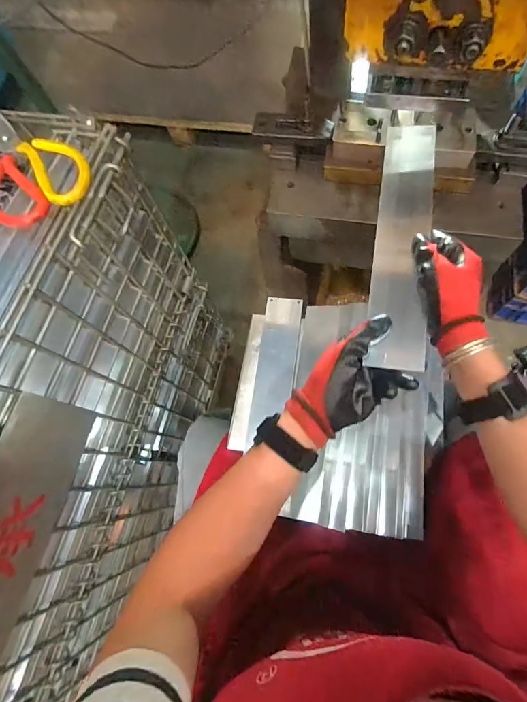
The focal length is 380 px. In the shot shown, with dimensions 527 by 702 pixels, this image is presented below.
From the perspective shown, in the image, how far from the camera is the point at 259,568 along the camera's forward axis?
490 millimetres

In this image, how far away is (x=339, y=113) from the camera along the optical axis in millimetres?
499

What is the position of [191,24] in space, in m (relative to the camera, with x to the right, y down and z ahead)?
(-0.314, -1.446, 1.625)

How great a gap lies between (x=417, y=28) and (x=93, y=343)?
0.504 m

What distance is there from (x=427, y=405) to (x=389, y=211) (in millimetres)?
304

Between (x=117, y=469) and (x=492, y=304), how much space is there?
1076 mm

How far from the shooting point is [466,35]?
306 mm

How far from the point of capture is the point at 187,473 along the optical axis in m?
0.645

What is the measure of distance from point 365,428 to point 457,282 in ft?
0.818

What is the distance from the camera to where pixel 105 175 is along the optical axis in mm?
449

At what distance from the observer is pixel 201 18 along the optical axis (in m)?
1.591

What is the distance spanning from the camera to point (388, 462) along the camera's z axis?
0.526m

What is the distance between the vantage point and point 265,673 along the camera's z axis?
271 millimetres

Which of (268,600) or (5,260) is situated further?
(268,600)

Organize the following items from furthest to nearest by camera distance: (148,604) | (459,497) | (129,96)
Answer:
(129,96)
(459,497)
(148,604)

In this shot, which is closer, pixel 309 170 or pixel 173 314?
pixel 309 170

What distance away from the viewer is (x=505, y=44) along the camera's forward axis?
305 mm

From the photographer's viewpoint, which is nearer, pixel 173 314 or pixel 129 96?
pixel 173 314

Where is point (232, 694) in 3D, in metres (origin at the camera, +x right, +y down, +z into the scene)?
(-0.018, 0.215, 0.261)

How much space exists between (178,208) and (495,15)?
111.9 centimetres

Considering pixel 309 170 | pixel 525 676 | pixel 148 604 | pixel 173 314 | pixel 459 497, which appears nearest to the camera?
pixel 148 604

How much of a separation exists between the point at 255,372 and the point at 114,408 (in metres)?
0.222

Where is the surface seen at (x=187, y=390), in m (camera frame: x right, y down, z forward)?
(-0.168, 0.086, 0.900)
